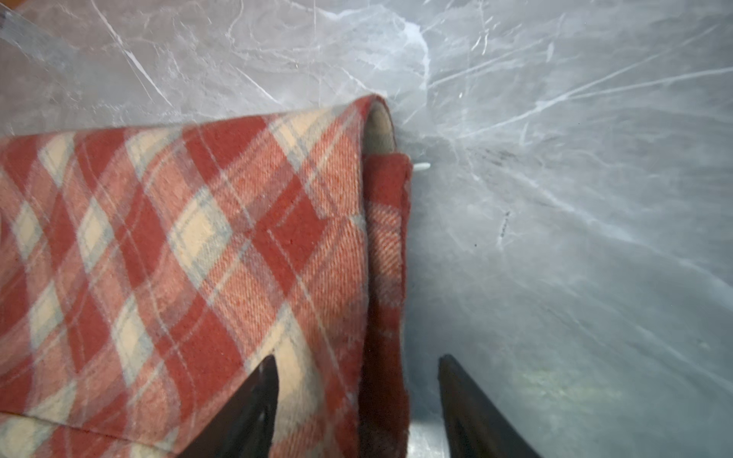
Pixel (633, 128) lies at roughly 12.2 cm from the camera.
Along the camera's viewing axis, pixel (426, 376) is 12.8 cm out.
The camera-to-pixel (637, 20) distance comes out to 13.0 cm.
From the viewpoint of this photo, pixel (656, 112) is 12.0 cm away.
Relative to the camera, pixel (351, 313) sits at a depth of 10.5 cm.
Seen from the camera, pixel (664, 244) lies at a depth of 10.9 cm.
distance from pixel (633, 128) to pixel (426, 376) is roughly 14.9 cm
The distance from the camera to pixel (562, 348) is 11.3 cm.
